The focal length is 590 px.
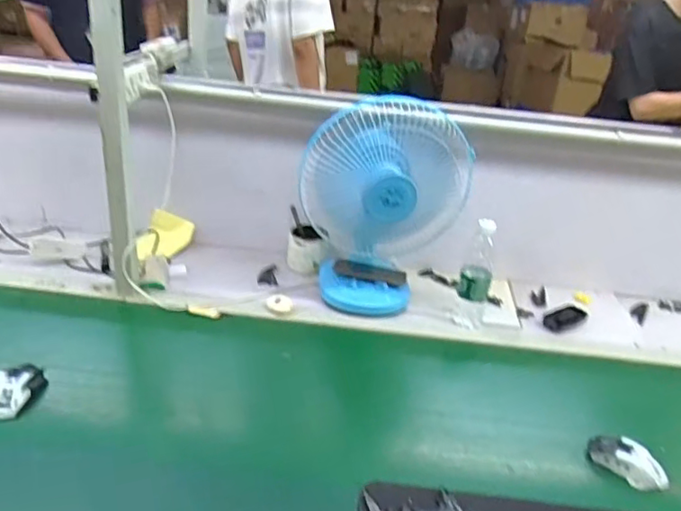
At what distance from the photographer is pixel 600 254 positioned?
1.491 m

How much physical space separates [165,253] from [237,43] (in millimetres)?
1156

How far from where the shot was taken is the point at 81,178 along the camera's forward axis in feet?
4.851

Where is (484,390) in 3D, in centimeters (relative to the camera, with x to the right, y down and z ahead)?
(25.4, 24.0, 104.8)

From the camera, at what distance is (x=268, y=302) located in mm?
1213

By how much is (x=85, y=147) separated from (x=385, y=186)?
2.697ft

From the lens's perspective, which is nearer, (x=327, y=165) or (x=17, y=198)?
(x=327, y=165)

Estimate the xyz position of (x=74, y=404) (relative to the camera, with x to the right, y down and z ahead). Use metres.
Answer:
(-0.445, 0.249, 0.967)

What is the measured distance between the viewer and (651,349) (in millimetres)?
1245

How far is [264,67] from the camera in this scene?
7.029 feet

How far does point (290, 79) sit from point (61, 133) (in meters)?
0.923

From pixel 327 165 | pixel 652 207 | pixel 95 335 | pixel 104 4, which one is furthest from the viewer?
pixel 652 207

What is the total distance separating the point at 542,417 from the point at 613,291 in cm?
58.9

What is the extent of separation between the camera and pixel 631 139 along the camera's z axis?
48.93 inches

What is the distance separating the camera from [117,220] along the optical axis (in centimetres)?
113.9

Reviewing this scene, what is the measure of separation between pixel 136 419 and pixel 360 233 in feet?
1.873

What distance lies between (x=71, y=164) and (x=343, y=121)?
776 millimetres

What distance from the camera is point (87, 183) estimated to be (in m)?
1.489

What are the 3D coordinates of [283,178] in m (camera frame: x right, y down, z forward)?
(-0.134, -0.181, 1.379)

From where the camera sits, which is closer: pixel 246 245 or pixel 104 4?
pixel 104 4

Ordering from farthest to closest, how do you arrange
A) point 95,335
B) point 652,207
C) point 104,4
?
1. point 652,207
2. point 95,335
3. point 104,4

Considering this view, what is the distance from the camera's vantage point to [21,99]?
4.268 feet

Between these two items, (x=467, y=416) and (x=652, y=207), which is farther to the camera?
(x=652, y=207)
